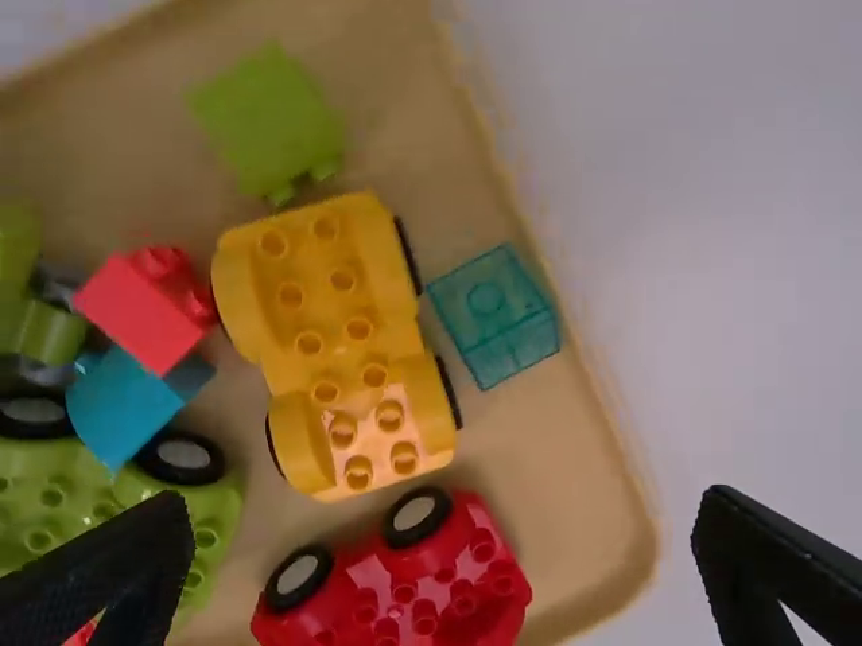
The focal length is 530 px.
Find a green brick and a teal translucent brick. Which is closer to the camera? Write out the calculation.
Green brick: at (271, 119), depth ≈ 15.4 cm
Teal translucent brick: at (497, 314), depth ≈ 18.3 cm
Comparison: 15.4 < 18.3
Answer: green brick
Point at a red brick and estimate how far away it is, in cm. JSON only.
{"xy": [142, 306], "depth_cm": 14.7}
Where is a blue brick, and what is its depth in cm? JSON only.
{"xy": [128, 405], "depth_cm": 15.2}
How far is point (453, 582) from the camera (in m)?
0.188
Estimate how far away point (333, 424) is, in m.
0.167
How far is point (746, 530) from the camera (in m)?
0.079
